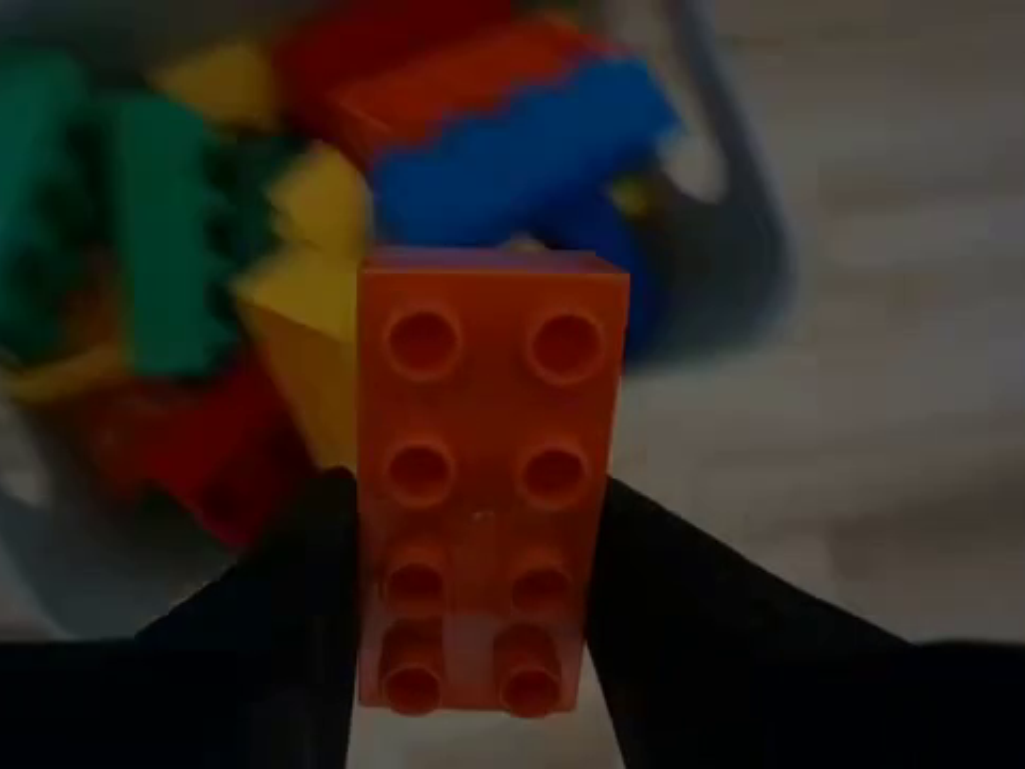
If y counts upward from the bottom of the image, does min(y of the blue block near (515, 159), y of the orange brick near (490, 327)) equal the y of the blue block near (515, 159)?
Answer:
no
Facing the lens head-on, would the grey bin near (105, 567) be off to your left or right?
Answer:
right
